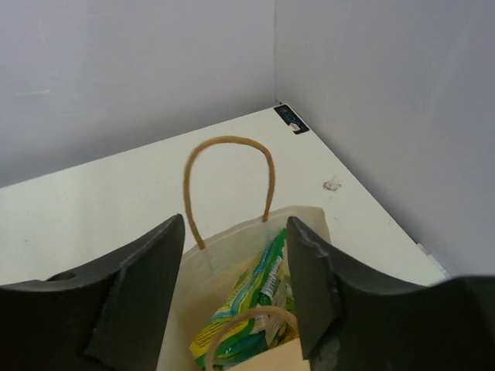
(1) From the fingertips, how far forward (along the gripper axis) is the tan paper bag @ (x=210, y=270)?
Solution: Roughly 23 millimetres ahead of the tips.
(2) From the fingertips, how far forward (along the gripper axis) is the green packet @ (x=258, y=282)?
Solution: Roughly 14 millimetres ahead of the tips.
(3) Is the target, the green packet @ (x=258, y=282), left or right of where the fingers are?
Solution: I'd say right.
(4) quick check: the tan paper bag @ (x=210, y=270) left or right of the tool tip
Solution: Easy: left.
